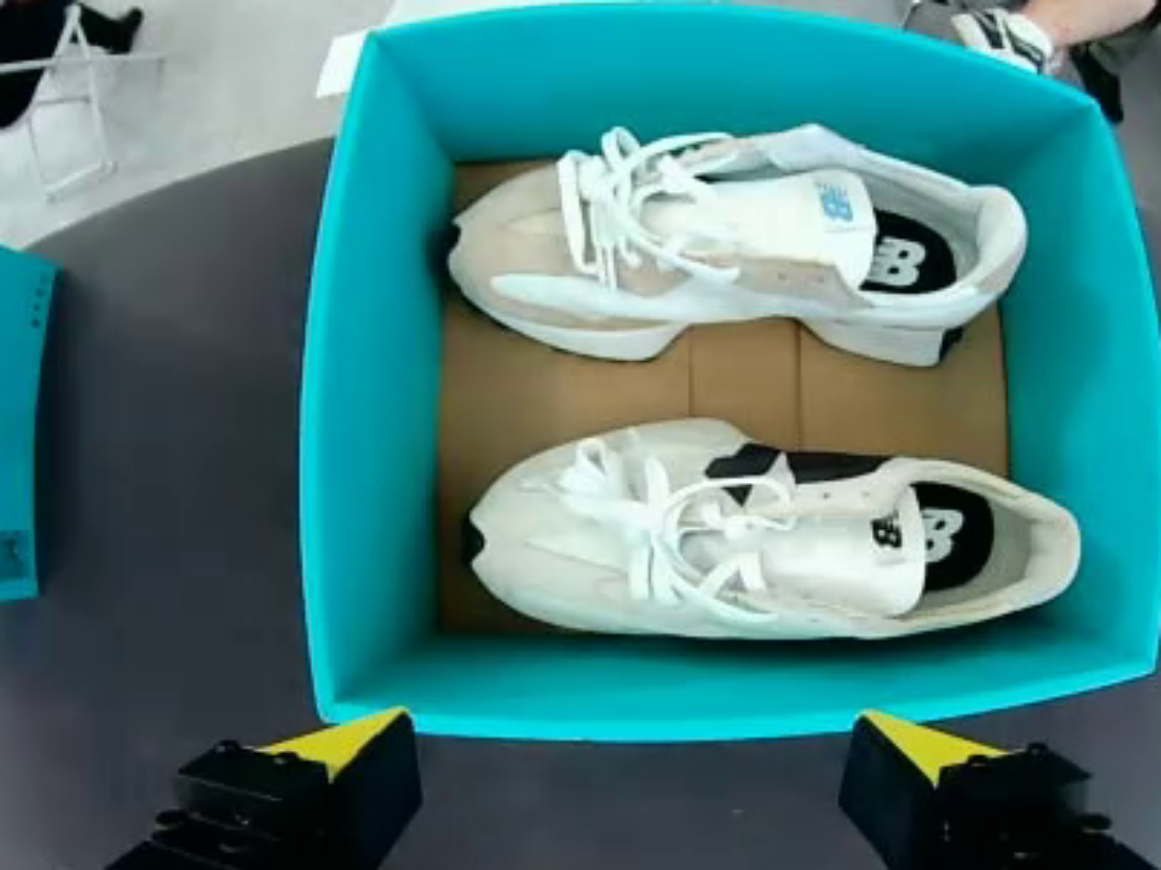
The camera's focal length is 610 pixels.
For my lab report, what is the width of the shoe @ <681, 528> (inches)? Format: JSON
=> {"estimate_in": 3.3}
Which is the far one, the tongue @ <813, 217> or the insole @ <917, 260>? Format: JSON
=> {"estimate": "insole"}
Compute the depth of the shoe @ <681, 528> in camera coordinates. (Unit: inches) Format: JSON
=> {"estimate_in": 9.7}
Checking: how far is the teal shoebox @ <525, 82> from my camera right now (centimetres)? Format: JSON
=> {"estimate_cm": 24.6}
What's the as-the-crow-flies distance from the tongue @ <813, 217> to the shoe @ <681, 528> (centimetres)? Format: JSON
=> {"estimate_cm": 15.0}
